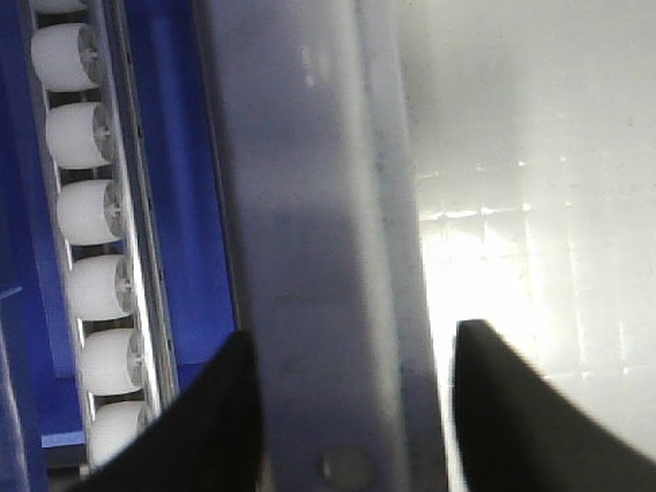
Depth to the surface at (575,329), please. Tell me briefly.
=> Somewhere near 27.4 centimetres.
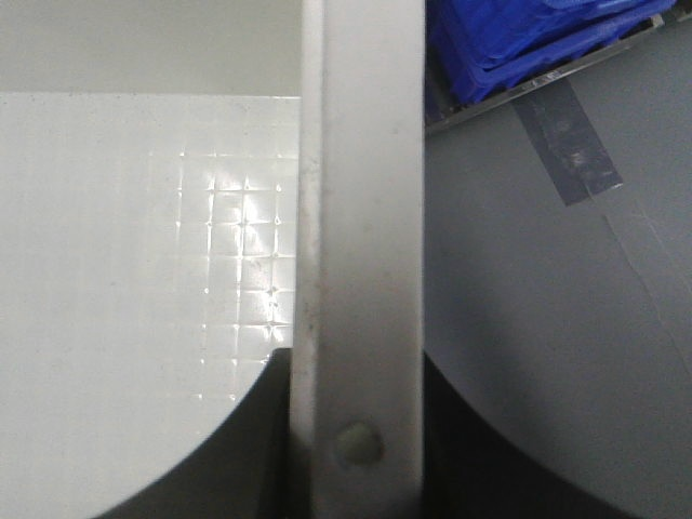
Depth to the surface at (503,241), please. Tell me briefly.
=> Somewhere near 107.6 centimetres.
